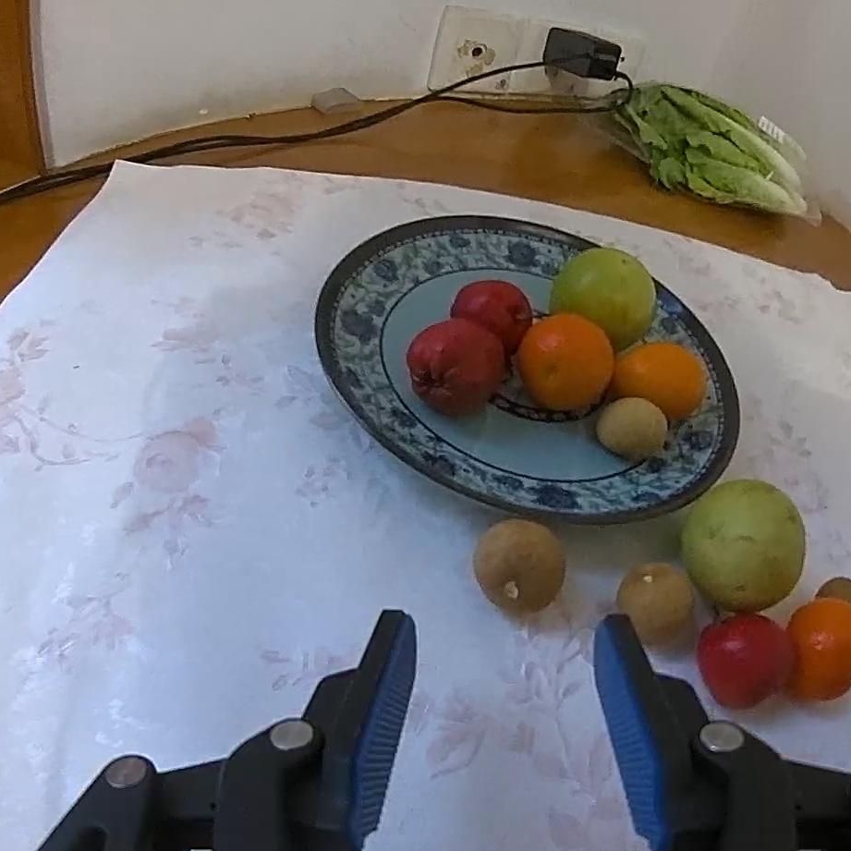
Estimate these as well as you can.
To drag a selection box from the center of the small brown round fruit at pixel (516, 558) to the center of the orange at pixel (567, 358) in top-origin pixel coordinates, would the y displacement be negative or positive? Negative
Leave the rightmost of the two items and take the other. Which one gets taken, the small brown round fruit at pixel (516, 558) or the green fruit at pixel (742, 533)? The small brown round fruit
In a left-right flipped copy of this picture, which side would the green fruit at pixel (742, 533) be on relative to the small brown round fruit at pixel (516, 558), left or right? Left
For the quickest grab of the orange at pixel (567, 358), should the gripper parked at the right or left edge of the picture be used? Right
